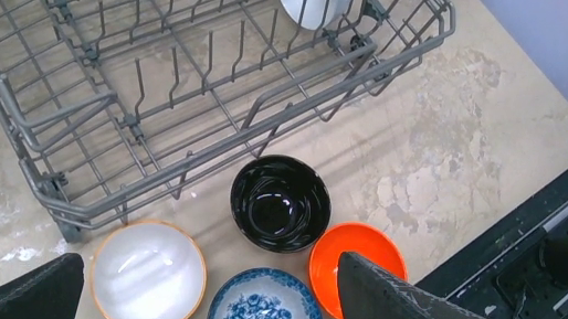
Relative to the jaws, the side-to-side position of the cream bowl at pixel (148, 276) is 80 mm left.
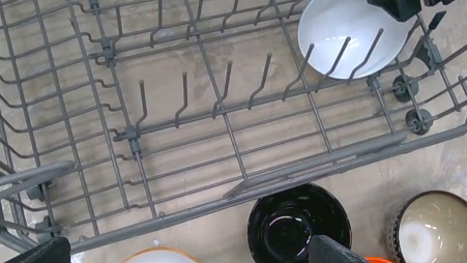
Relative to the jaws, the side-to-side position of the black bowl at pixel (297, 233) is 109 mm right.
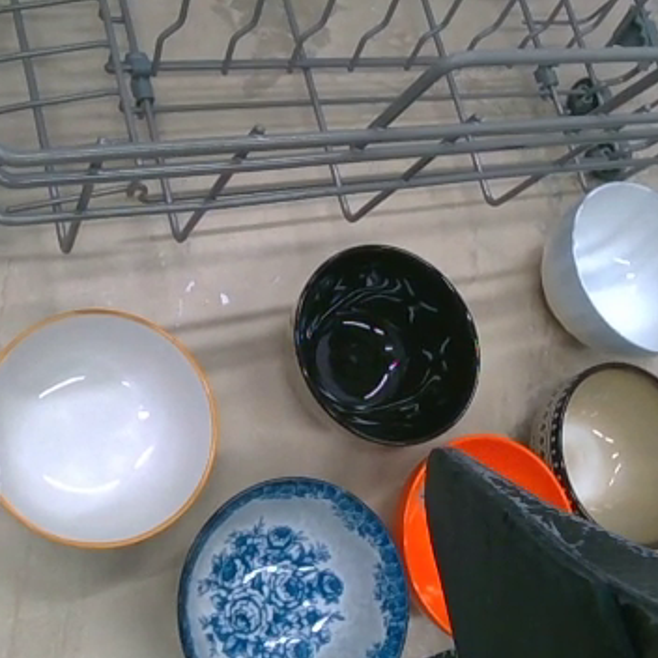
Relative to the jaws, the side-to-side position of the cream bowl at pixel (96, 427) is 69 mm left.
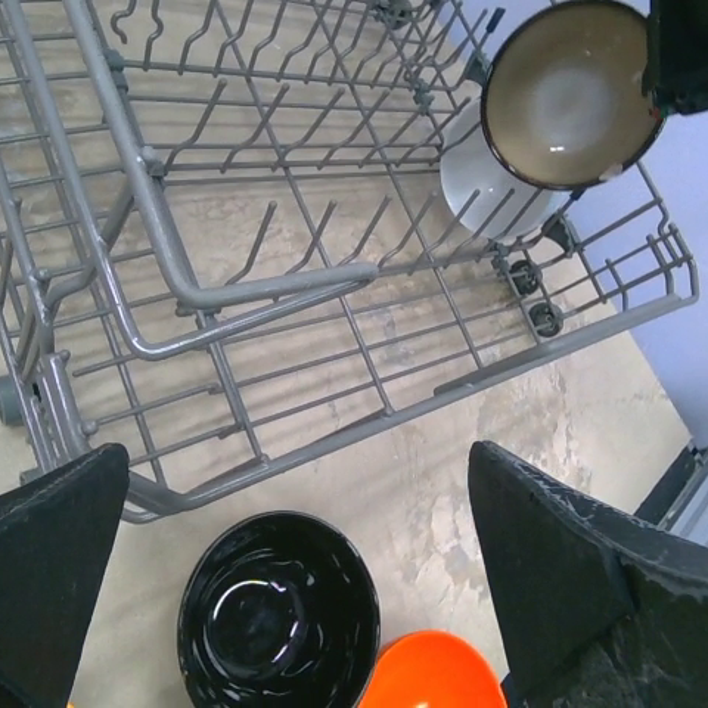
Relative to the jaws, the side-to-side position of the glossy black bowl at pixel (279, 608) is 21 mm left.
